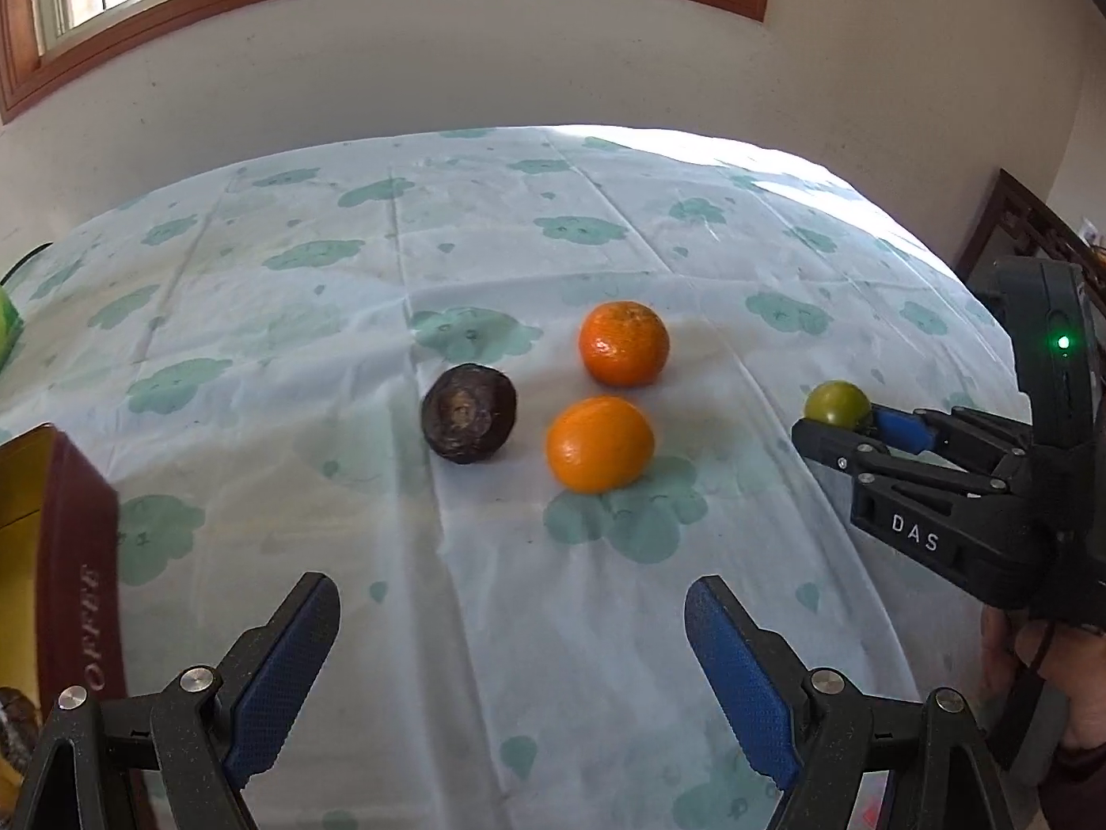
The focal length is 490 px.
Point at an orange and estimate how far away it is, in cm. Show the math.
Pixel: (598, 446)
Opposite edges: (548, 461), (649, 427)
Span in the image = √((649 − 548)² + (461 − 427)²) = 107 px
True span ≈ 3.9 cm
Depth = focal length × true span ÷ span in the image = 490 × 3.9 ÷ 107 = 17.9 cm
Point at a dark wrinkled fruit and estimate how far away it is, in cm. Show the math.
Pixel: (470, 403)
Opposite edges: (446, 458), (490, 368)
Span in the image = √((490 − 446)² + (458 − 368)²) = 100 px
True span ≈ 3.8 cm
Depth = focal length × true span ÷ span in the image = 490 × 3.8 ÷ 100 = 18.6 cm
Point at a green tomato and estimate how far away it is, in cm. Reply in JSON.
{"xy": [835, 403], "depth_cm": 18.6}
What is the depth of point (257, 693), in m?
0.067
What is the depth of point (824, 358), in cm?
24.8
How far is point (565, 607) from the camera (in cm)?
15.9
